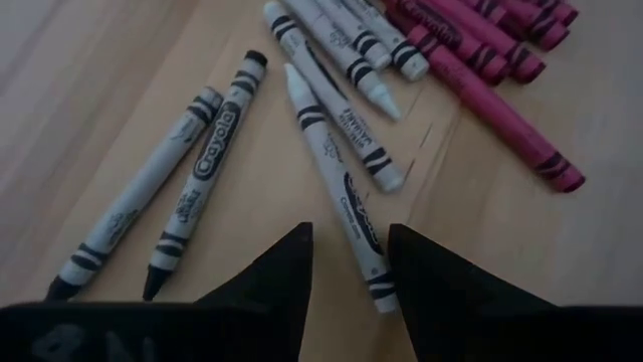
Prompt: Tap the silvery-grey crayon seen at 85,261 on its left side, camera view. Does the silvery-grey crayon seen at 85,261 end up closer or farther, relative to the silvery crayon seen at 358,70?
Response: closer

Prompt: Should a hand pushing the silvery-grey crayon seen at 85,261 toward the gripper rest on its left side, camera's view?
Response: yes

